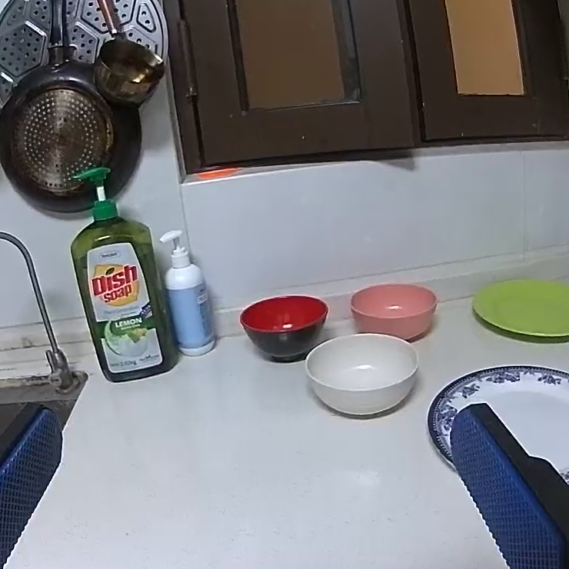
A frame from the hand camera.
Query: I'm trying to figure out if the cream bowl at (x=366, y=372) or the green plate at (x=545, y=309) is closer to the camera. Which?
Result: the cream bowl
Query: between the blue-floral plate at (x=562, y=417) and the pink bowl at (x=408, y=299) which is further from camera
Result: the pink bowl
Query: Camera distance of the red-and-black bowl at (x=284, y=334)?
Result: roughly 59.5 centimetres
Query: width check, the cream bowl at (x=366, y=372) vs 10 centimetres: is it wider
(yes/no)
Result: yes
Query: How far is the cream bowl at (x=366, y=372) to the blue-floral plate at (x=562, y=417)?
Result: roughly 24.6 centimetres
